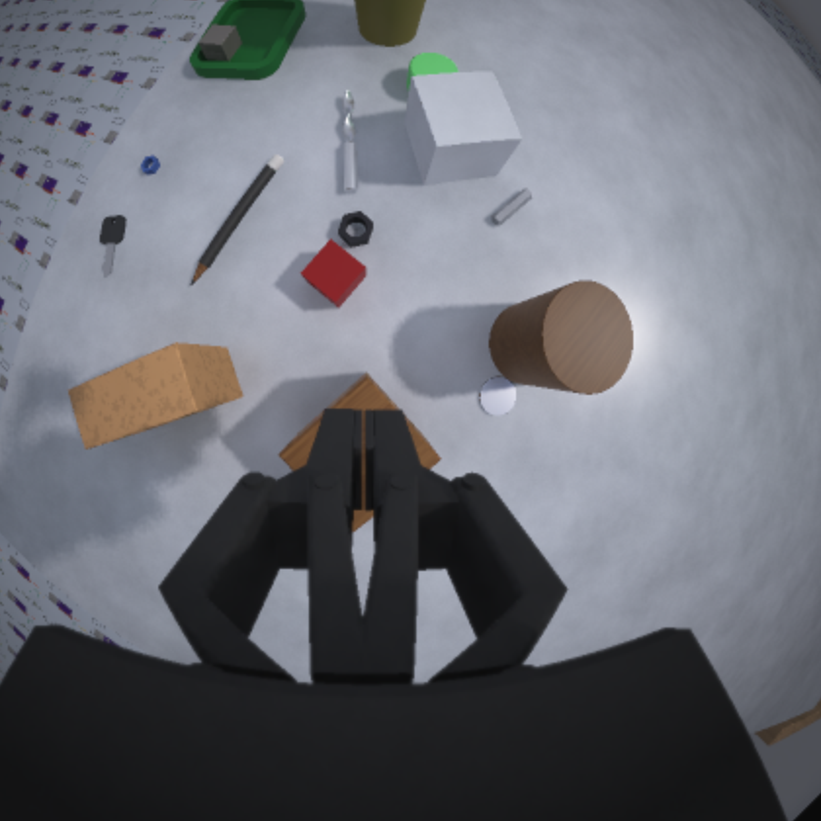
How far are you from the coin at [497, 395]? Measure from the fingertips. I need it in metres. Something like 0.146 m.
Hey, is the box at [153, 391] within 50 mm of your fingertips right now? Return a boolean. False
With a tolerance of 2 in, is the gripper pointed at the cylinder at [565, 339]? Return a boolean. False
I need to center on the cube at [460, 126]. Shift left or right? My answer: right.
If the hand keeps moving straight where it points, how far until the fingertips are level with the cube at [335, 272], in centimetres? The cube at [335, 272]: 11.5 cm.
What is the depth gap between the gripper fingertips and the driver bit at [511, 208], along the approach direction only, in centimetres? 14.9 cm from the fingertips.
